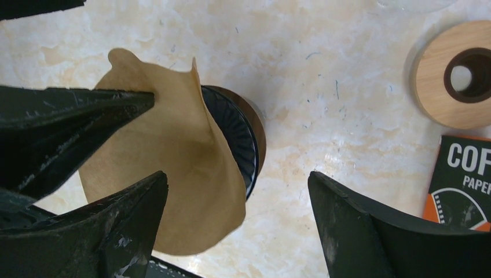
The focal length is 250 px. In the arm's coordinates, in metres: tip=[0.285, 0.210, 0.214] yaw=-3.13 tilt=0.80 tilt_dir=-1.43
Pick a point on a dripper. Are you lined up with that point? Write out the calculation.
Dripper: at (234, 136)
Going straight down, the gripper lands at: (241, 171)
Gap right in the image: about -0.004 m
Gap up in the image: about 0.022 m
Image right, in the arm's axes = (cos(yaw), sin(yaw)) = (cos(-3.13), sin(-3.13)) = (-1.000, -0.012)
Image up, in the arm's axes = (-sin(yaw), cos(yaw)) = (0.012, -1.000)
Move = gap right * image right + gap up * image up = -0.004 * (-1.000, -0.012) + 0.022 * (0.012, -1.000) = (0.004, -0.022) m
Target = tip + move = (0.285, 0.210) + (0.004, -0.022) = (0.289, 0.188) m
Distance to move = sqrt(0.004^2 + (-0.022)^2) = 0.022 m
Lined up (within 0.02 m)? 0.022 >= 0.02, so no
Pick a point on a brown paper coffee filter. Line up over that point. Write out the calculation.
Brown paper coffee filter: at (167, 150)
Going straight down, the gripper lands at: (241, 171)
Gap right in the image: about -0.051 m
Gap up in the image: about 0.012 m
Image right, in the arm's axes = (cos(yaw), sin(yaw)) = (cos(-3.13), sin(-3.13)) = (-1.000, -0.012)
Image up, in the arm's axes = (-sin(yaw), cos(yaw)) = (0.012, -1.000)
Move = gap right * image right + gap up * image up = -0.051 * (-1.000, -0.012) + 0.012 * (0.012, -1.000) = (0.051, -0.011) m
Target = tip + move = (0.285, 0.210) + (0.051, -0.011) = (0.336, 0.199) m
Distance to move = sqrt(0.051^2 + (-0.011)^2) = 0.052 m
Lined up already (within 0.02 m)? 0.052 >= 0.02, so no
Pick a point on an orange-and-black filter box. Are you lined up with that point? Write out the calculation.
Orange-and-black filter box: at (463, 179)
Going straight down, the gripper lands at: (241, 171)
Gap right in the image: about 0.228 m
Gap up in the image: about -0.031 m
Image right, in the arm's axes = (cos(yaw), sin(yaw)) = (cos(-3.13), sin(-3.13)) = (-1.000, -0.012)
Image up, in the arm's axes = (-sin(yaw), cos(yaw)) = (0.012, -1.000)
Move = gap right * image right + gap up * image up = 0.228 * (-1.000, -0.012) + (-0.031) * (0.012, -1.000) = (-0.228, 0.028) m
Target = tip + move = (0.285, 0.210) + (-0.228, 0.028) = (0.057, 0.238) m
Distance to move = sqrt((-0.228)^2 + 0.028^2) = 0.230 m
Lined up (within 0.02 m)? 0.230 >= 0.02, so no
